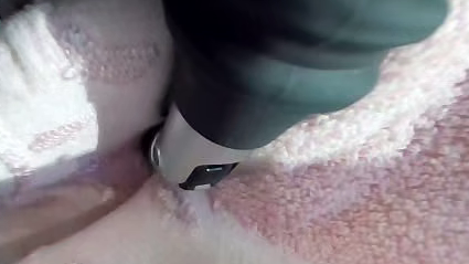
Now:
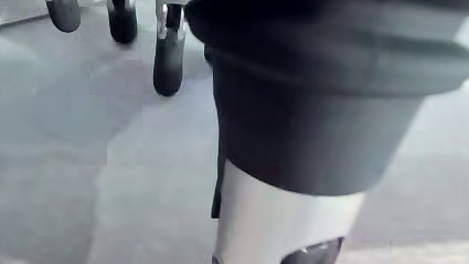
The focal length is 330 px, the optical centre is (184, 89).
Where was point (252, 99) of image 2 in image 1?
on the gripper
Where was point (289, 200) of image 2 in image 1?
moved
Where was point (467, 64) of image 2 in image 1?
moved
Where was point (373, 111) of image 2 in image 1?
moved
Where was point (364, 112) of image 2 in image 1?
moved
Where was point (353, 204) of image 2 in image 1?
moved
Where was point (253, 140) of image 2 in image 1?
on the gripper
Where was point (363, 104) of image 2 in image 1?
moved
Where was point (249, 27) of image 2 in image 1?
on the gripper
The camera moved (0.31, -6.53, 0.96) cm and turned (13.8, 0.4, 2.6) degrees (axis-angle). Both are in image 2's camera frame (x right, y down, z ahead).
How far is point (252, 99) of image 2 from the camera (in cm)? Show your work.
Same point in image 1: it moves with the camera, so can't triangulate
Estimated depth ≈ 6.8 cm
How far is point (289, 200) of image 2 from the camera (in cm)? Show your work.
Same point in image 1: it moved, so can't triangulate
Estimated depth ≈ 7.2 cm
